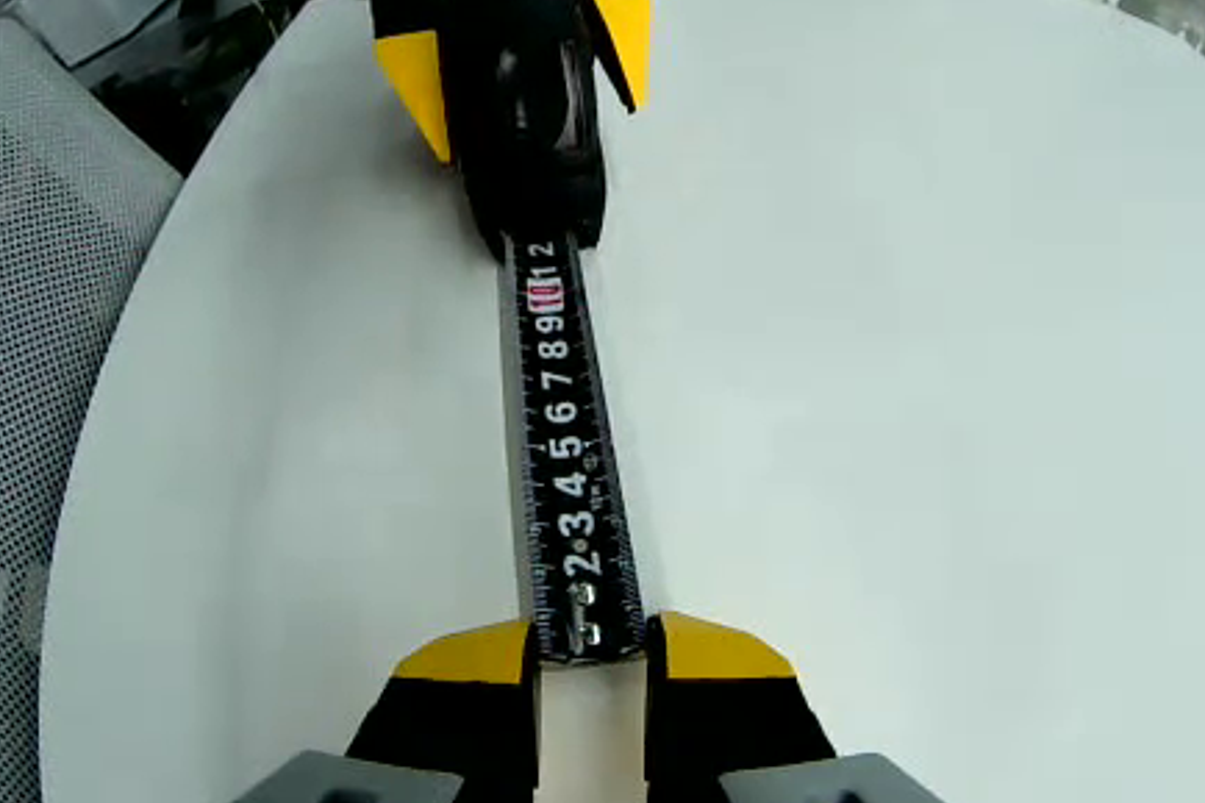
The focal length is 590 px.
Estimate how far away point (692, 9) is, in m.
0.314
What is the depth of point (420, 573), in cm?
13.4
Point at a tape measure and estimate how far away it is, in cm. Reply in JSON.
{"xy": [578, 545], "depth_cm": 12.5}
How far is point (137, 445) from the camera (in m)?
0.157
